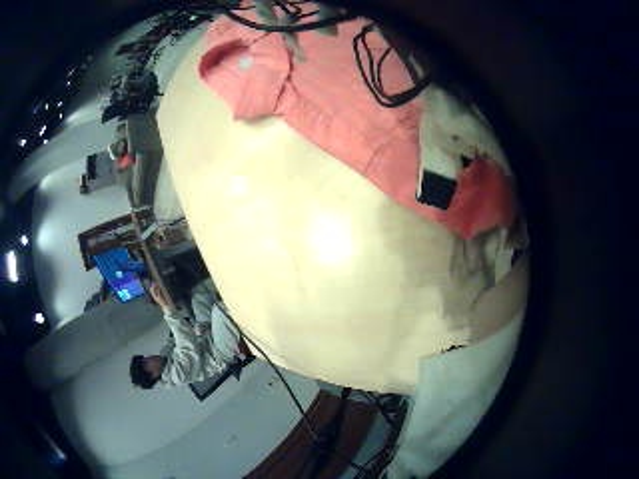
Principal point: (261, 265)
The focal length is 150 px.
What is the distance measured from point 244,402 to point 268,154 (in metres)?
1.980

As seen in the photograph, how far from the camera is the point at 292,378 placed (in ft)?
4.510

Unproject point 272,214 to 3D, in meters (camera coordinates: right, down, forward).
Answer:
(0.013, -0.058, 0.163)

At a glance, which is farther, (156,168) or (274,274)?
(156,168)

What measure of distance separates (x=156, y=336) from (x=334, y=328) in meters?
2.467

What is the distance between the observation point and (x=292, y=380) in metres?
1.352

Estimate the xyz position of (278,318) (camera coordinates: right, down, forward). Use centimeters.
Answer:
(2.9, 8.7, 23.5)

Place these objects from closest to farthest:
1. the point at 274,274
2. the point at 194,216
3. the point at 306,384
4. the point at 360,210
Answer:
the point at 360,210 < the point at 274,274 < the point at 194,216 < the point at 306,384

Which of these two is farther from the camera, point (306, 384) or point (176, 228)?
point (176, 228)

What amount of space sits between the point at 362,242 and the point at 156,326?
2.631 m

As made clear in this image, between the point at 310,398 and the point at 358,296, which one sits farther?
the point at 310,398

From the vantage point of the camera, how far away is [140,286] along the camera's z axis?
154.4cm

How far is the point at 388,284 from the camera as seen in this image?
10.8 cm

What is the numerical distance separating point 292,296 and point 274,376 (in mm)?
1809

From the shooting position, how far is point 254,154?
0.143 metres

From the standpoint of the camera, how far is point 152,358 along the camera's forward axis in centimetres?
76.4

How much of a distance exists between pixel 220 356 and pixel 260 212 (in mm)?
1091

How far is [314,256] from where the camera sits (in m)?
0.150

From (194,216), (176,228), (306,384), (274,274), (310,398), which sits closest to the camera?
(274,274)

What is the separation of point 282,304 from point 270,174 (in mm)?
171

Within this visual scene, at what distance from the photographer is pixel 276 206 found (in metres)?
0.155

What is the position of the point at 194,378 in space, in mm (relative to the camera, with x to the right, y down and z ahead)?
(-437, 747, 787)

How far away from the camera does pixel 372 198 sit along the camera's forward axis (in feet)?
0.306
